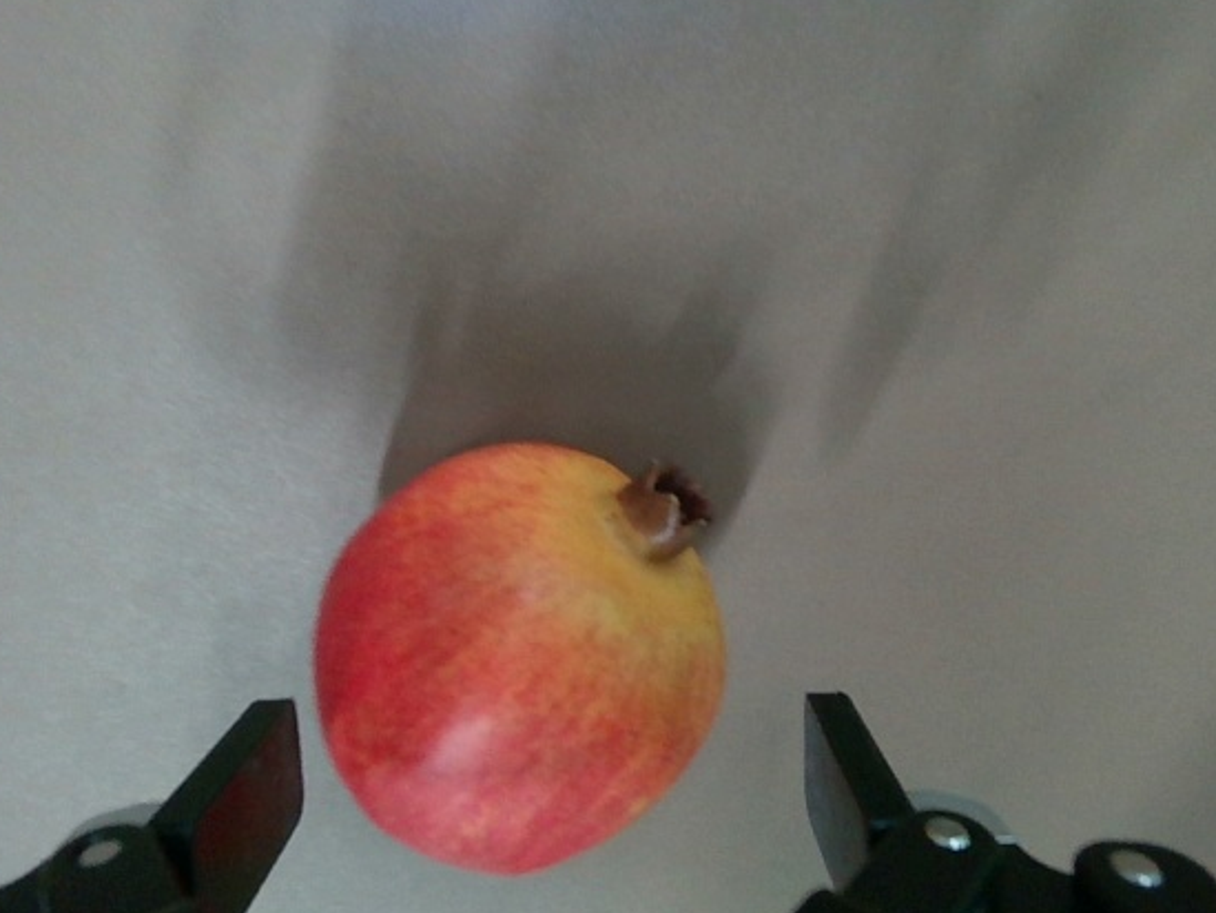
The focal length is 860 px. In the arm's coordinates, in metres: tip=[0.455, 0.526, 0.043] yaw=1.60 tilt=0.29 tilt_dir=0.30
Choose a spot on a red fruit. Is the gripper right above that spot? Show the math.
Red fruit: at (519, 643)
Spot straight below the gripper: (553, 710)
Error right in the picture ≈ -0.005 m
Error up in the picture ≈ 0.026 m
Picture right, in the arm's axes = (cos(yaw), sin(yaw)) = (cos(1.60), sin(1.60)) = (-0.029, 1.000)
Picture up, in the arm's axes = (-sin(yaw), cos(yaw)) = (-1.000, -0.029)
Move = error right · picture right + error up · picture up = -0.005 · (-0.029, 1.000) + 0.026 · (-1.000, -0.029) = (-0.026, -0.006) m
Goal = tip + move = (0.455, 0.526) + (-0.026, -0.006) = (0.429, 0.520) m
Length of the move = √((-0.026)² + (-0.006)²) = 0.027 m
Lined up (within 0.02 m)? 0.027 ≥ 0.02, so no
